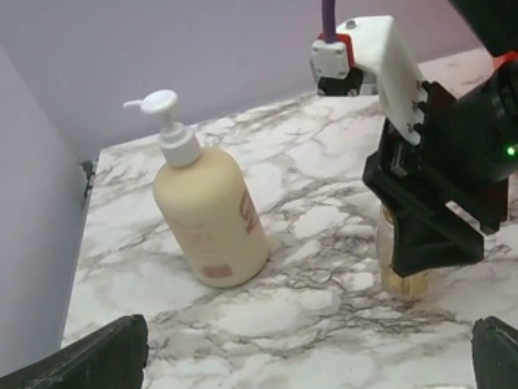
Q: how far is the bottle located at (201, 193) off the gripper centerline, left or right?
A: Left by 10.3 centimeters
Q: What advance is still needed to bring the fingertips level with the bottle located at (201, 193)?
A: 26.0 centimeters
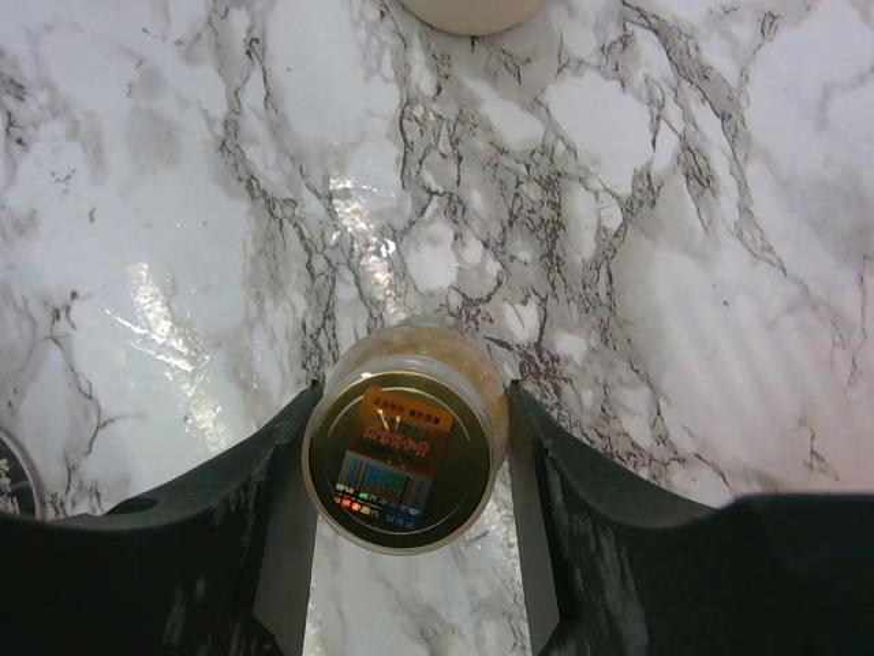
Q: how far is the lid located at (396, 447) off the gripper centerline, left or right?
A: Left by 0.3 centimeters
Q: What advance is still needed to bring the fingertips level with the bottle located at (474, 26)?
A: 15.8 centimeters
